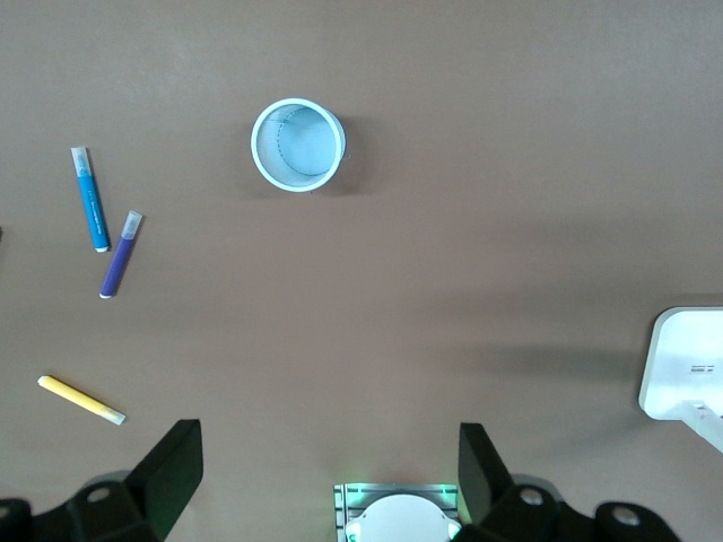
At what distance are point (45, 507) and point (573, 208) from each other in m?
0.953

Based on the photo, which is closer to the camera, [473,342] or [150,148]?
[150,148]

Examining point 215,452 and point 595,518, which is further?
point 215,452

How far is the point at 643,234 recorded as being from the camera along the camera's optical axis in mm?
546

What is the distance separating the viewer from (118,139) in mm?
534

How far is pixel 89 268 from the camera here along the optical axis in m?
0.591

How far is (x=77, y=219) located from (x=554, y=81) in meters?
0.616

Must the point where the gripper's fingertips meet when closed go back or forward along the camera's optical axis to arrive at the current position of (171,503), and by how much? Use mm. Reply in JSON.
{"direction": "back", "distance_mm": 38}

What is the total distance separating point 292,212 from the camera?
1.823ft

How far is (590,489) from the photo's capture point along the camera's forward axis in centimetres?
67.8

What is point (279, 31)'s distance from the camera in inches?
19.23

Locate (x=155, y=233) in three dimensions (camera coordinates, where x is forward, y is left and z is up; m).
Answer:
(0.571, 0.274, 0.052)

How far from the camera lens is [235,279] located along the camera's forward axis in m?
0.588

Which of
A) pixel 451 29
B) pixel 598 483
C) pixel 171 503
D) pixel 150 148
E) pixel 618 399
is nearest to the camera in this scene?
pixel 171 503

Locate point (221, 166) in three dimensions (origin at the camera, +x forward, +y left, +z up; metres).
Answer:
(0.540, 0.176, 0.132)

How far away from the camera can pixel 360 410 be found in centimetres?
64.8

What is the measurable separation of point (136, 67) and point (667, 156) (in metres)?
0.635

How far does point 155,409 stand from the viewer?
662 millimetres

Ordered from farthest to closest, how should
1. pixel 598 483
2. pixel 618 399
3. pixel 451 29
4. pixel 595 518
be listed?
1. pixel 598 483
2. pixel 618 399
3. pixel 451 29
4. pixel 595 518

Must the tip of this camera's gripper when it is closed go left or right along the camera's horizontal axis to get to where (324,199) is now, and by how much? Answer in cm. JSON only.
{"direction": "left", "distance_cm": 3.9}

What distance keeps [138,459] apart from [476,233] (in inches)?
24.77

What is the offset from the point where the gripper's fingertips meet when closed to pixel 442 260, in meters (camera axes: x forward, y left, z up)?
(0.404, -0.112, 0.076)

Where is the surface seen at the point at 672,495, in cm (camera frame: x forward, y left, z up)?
(67.6, -48.1, -34.7)

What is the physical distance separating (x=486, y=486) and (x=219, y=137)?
1.683 feet

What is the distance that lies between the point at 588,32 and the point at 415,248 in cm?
30.8

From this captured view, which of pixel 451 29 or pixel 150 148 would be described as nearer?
pixel 451 29

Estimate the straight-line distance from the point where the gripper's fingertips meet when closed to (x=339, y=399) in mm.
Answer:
496
